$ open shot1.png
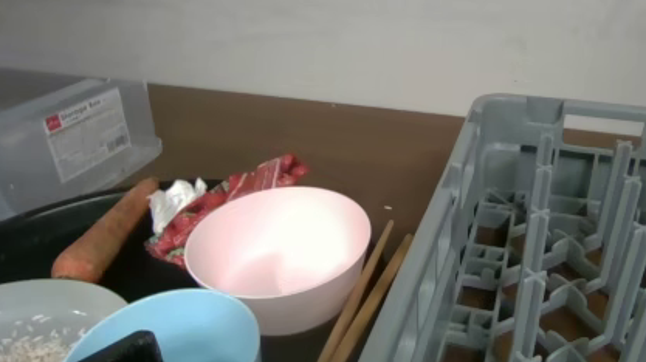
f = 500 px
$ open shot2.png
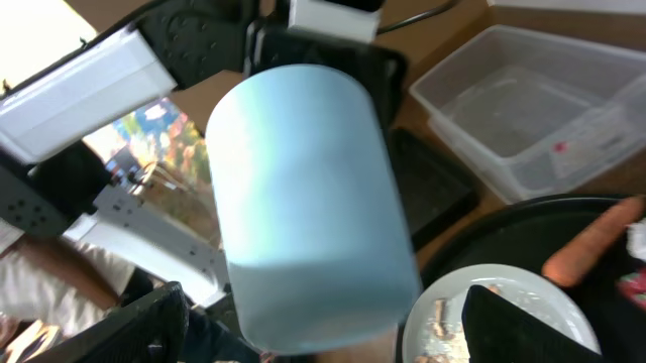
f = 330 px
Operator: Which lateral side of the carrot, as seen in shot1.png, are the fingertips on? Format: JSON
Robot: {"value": "right"}
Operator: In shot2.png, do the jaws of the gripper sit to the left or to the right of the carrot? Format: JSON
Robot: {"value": "left"}
